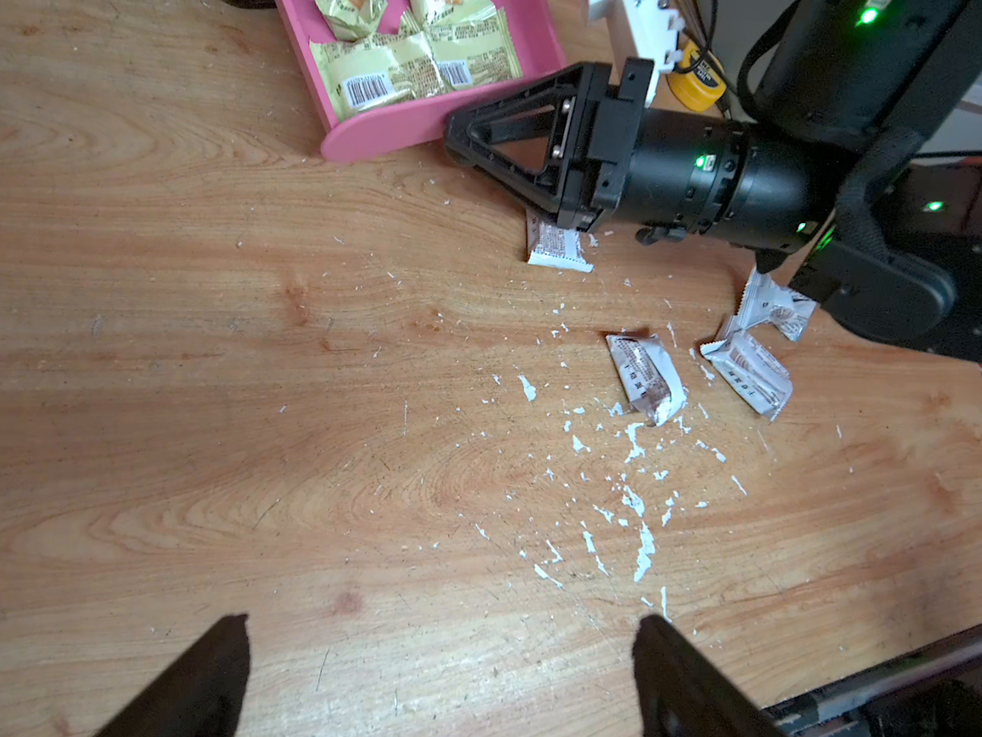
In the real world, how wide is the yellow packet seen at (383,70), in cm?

approx. 4.2 cm

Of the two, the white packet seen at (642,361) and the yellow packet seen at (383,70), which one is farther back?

the white packet

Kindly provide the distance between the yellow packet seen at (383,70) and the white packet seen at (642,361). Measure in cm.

approx. 25.2 cm

